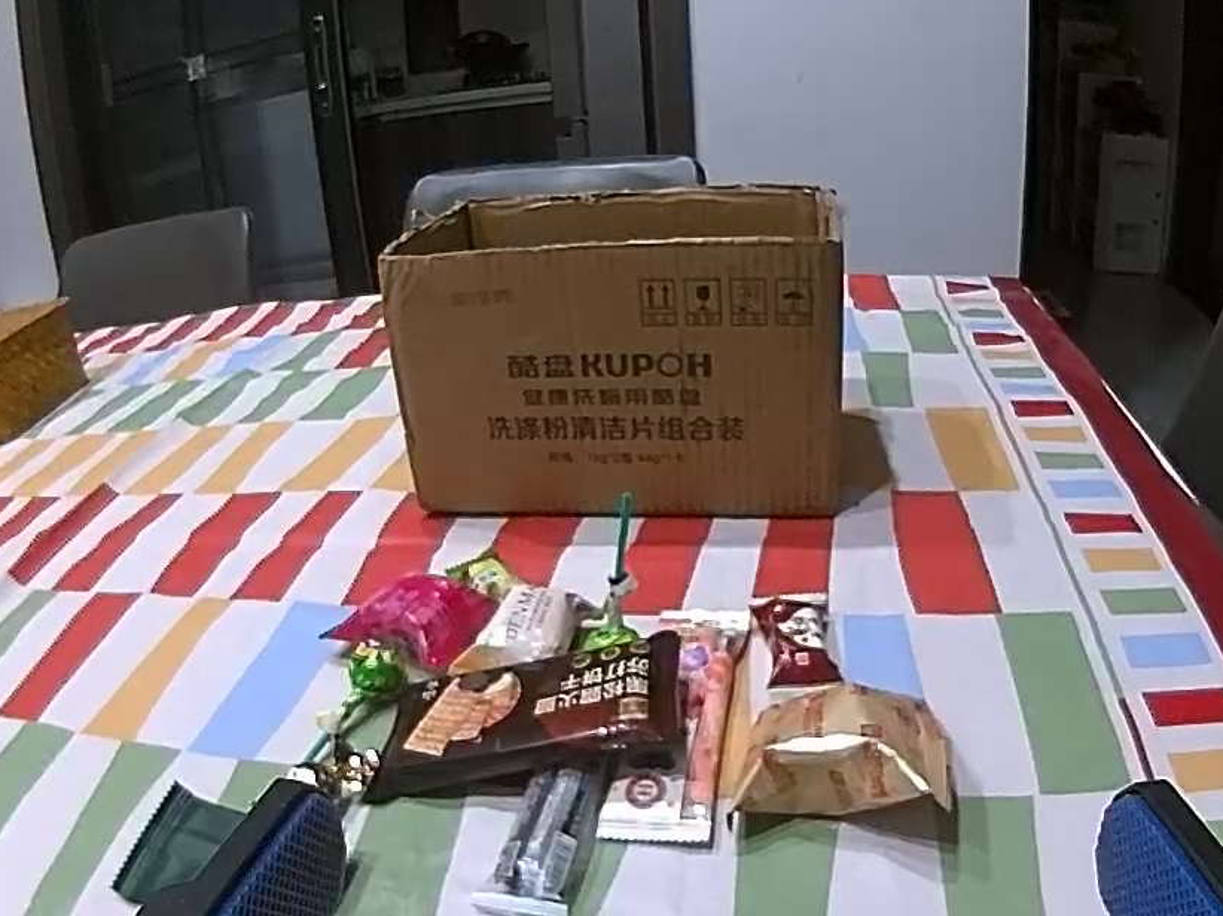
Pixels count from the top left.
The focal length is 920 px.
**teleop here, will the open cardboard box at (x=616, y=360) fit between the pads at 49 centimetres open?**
Yes.

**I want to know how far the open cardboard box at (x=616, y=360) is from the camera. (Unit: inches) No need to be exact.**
Roughly 17 inches.

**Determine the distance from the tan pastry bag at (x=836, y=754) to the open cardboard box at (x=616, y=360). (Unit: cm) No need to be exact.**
Around 24 centimetres, point to point.

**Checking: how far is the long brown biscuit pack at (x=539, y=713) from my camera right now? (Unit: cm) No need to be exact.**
Around 32 centimetres.

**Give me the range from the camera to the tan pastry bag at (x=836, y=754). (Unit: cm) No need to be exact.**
Roughly 29 centimetres.

